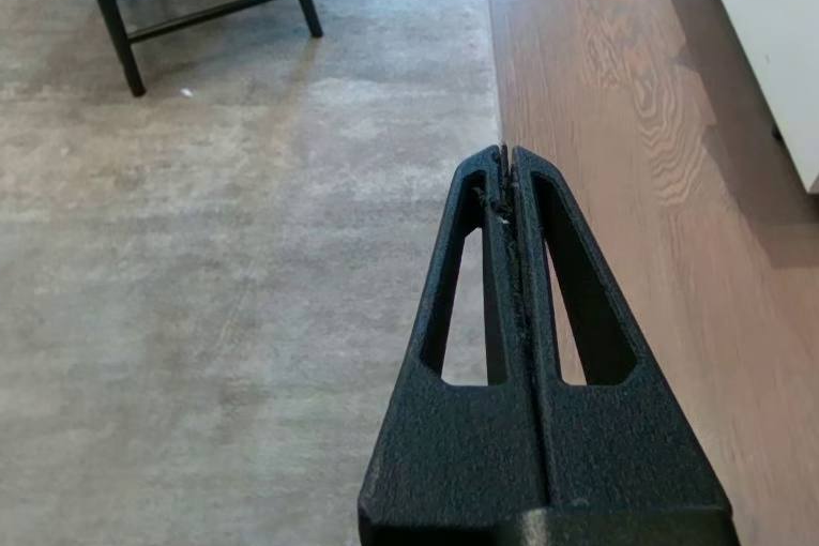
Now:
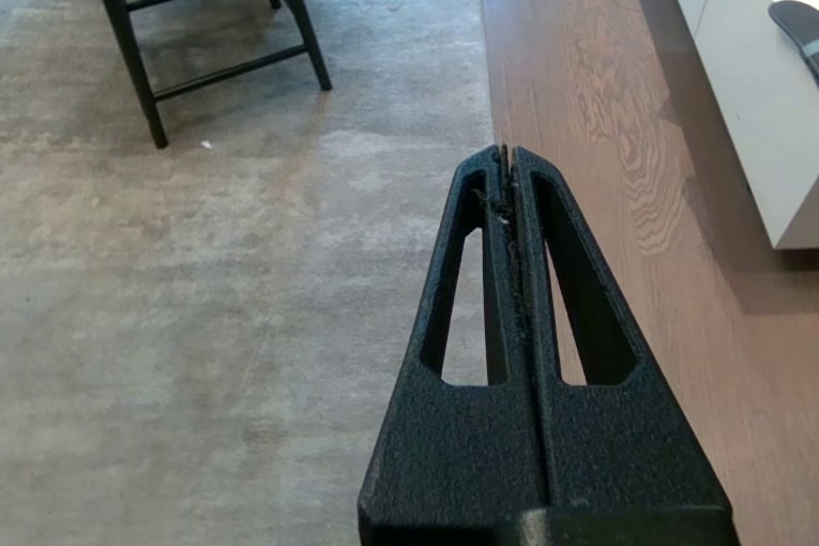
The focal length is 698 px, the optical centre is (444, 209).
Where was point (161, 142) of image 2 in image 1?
[137, 90]
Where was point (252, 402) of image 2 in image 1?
[229, 361]
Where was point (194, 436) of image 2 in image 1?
[164, 397]
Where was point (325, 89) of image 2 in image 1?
[316, 36]
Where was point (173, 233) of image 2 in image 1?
[148, 184]
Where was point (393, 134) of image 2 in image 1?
[388, 81]
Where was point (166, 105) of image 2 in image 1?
[144, 51]
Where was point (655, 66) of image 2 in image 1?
[670, 13]
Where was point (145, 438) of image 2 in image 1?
[109, 400]
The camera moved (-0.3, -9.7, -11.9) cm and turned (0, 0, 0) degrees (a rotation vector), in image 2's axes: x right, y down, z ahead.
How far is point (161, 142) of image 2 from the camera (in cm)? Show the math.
Match in image 1: (137, 90)
Lens distortion: small
Corrected for the turn = (137, 90) rotated by (0, 0, 0) degrees = (137, 90)
Shift in y = 90 − 142 = -52 px
Pixels from centre = 90 − 209 = -119 px
Depth = (focal length × move down − pixels from centre × move ahead) ÷ shift = (698 × (-9.7) − (-119) × (-11.9)) ÷ (-52) = (-6770.6 − 1416.1) ÷ (-52) = -8186.7 ÷ (-52) = 157.4 cm
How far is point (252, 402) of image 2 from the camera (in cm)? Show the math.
Match in image 1: (229, 361)
Lens distortion: small
Corrected for the turn = (229, 361) rotated by (0, 0, 0) degrees = (229, 361)
Shift in y = 361 − 402 = -41 px
Pixels from centre = 361 − 209 = 152 px
Depth = (focal length × move down − pixels from centre × move ahead) ÷ shift = (698 × (-9.7) − 152 × (-11.9)) ÷ (-41) = (-6770.6 − (-1808.8)) ÷ (-41) = -4961.8 ÷ (-41) = 121.0 cm
